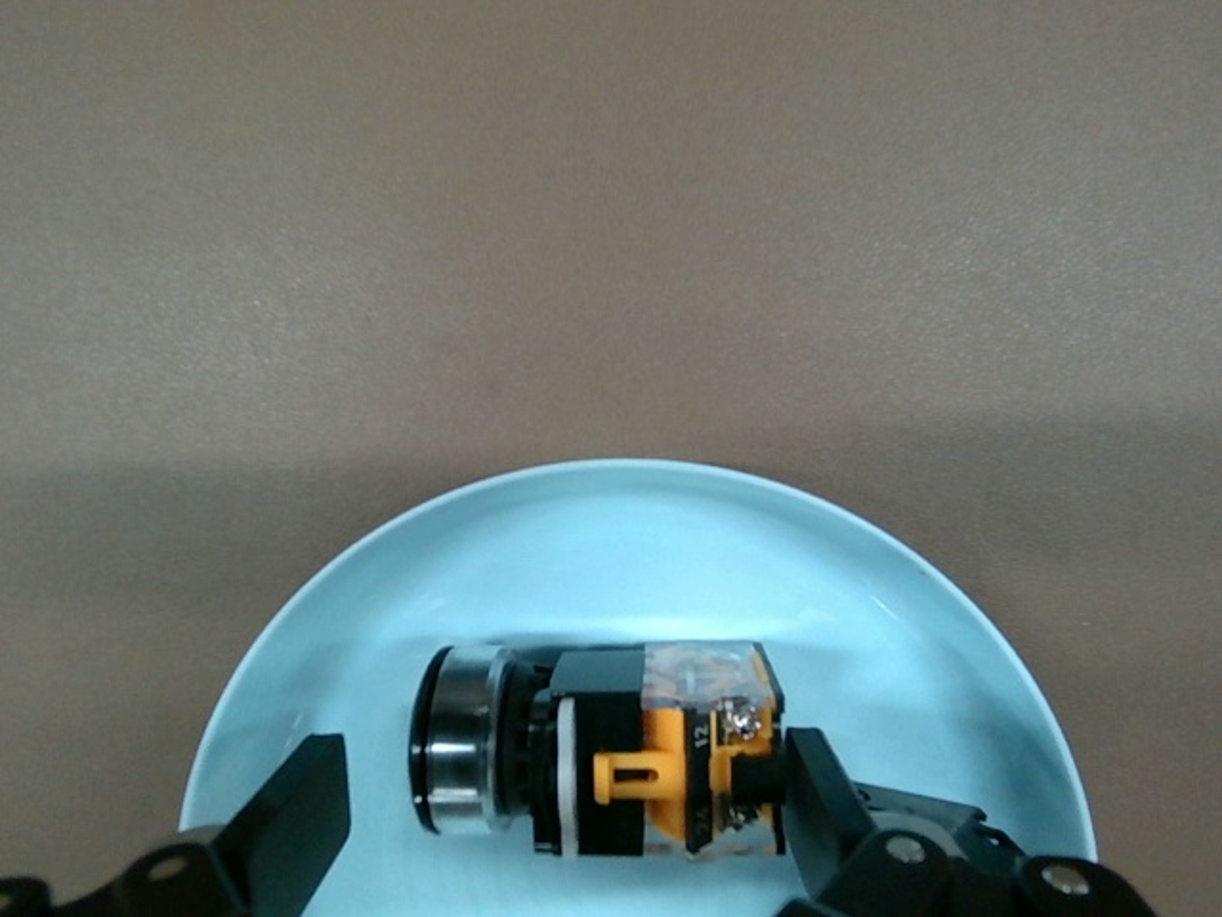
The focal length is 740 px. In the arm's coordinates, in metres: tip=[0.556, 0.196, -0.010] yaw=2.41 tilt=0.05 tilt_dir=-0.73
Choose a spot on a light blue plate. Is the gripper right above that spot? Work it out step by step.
Light blue plate: pixel (631, 545)
Spot straight below the gripper: (570, 746)
Offset right in the image ~ 0.014 m
Offset up in the image ~ 0.046 m
Image right, in the arm's axes = (cos(yaw), sin(yaw)) = (cos(2.41), sin(2.41)) = (-0.744, 0.668)
Image up, in the arm's axes = (-sin(yaw), cos(yaw)) = (-0.668, -0.744)
Move = offset right * image right + offset up * image up = 0.014 * (-0.744, 0.668) + 0.046 * (-0.668, -0.744) = (-0.041, -0.025) m
Goal = tip + move = (0.556, 0.196) + (-0.041, -0.025) = (0.515, 0.171) m
Length of the move = sqrt((-0.041)**2 + (-0.025)**2) = 0.048 m
Lined up (within 0.02 m)? 0.048 >= 0.02, so no
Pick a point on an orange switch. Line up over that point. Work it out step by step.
Orange switch: pixel (631, 768)
Spot straight below the gripper: (570, 746)
Offset right in the image ~ 0.015 m
Offset up in the image ~ 0.012 m (measured parallel to the ground, though from here the point appears below the landing spot)
Image right, in the arm's axes = (cos(yaw), sin(yaw)) = (cos(2.41), sin(2.41)) = (-0.744, 0.668)
Image up, in the arm's axes = (-sin(yaw), cos(yaw)) = (-0.668, -0.744)
Move = offset right * image right + offset up * image up = 0.015 * (-0.744, 0.668) + 0.012 * (-0.668, -0.744) = (-0.019, 0.001) m
Goal = tip + move = (0.556, 0.196) + (-0.019, 0.001) = (0.537, 0.197) m
Length of the move = sqrt((-0.019)**2 + 0.001**2) = 0.019 m
Lined up to begin with (within 0.02 m)? 0.019 < 0.02, so yes
